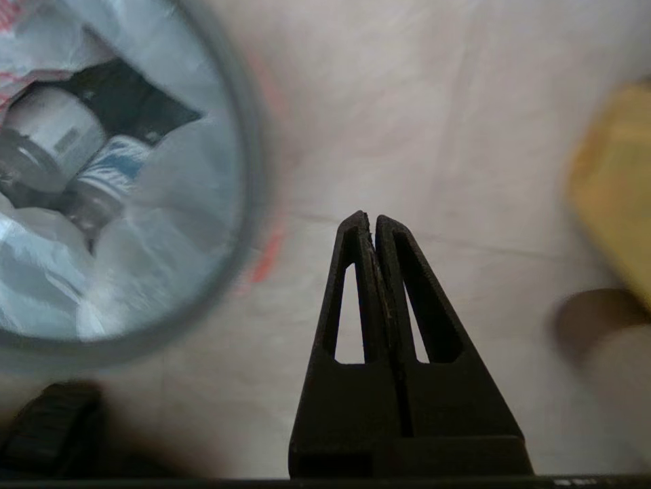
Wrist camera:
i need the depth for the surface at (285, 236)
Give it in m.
0.550 m

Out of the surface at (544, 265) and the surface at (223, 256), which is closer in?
The surface at (223, 256)

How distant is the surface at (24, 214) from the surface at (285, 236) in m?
0.307 m

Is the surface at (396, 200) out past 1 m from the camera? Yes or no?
No

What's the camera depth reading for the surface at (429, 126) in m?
0.509 m

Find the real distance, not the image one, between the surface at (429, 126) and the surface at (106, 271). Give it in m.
0.377 m

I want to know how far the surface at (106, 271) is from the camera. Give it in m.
0.288 m

